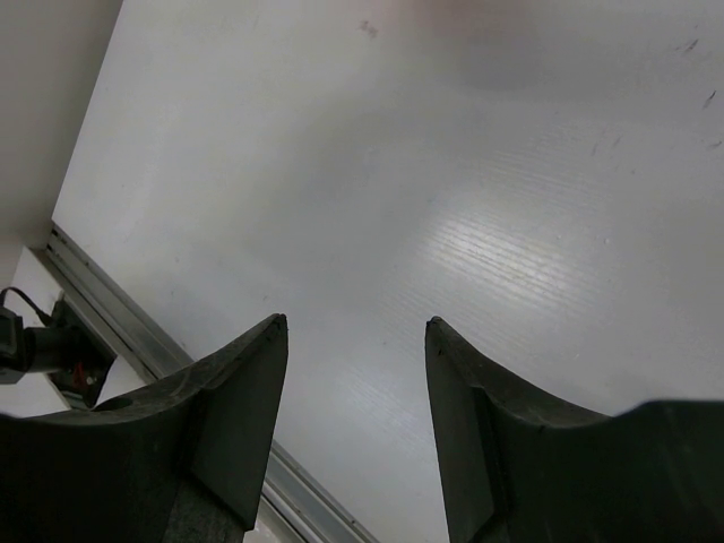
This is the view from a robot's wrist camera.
<question>In this image, which is closer: the metal rail seen at column 147, row 352 or the spot at pixel column 351, row 448?</question>
<answer>spot at pixel column 351, row 448</answer>
<question>Quick one: depth of the spot at pixel column 527, row 118? (in cm) Number only.</question>
<answer>31.7</answer>
<question>Need depth of the spot at pixel column 348, row 74 from the camera. (in cm) Number only.</question>
<answer>41.9</answer>
<question>Estimate, in the real 3D scene, the distance from the spot at pixel column 417, row 518 to the metal rail seen at column 147, row 352. (in cm) Number only.</question>
<answer>39.2</answer>
<question>Identify the one closer to the camera: the spot at pixel column 50, row 137 or the spot at pixel column 290, row 160.</question>
<answer>spot at pixel column 290, row 160</answer>
<question>I wonder if the spot at pixel column 630, row 261 is further away from the camera than the spot at pixel column 417, row 518. Answer yes or no.</question>
<answer>No.</answer>
